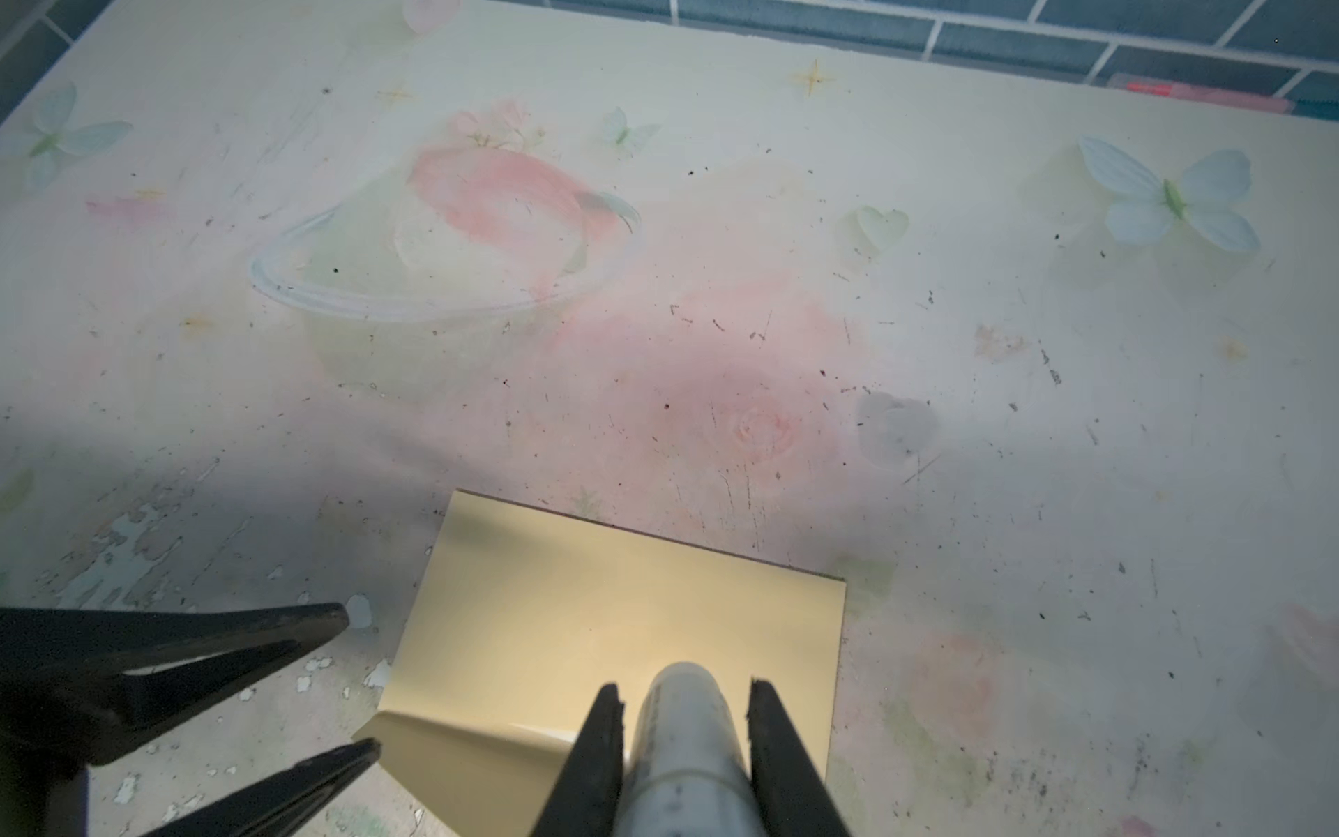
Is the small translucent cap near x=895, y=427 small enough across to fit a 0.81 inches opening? No.
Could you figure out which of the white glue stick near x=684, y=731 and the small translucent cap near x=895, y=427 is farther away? The small translucent cap.
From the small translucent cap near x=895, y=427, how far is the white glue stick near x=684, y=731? 23.4 centimetres.
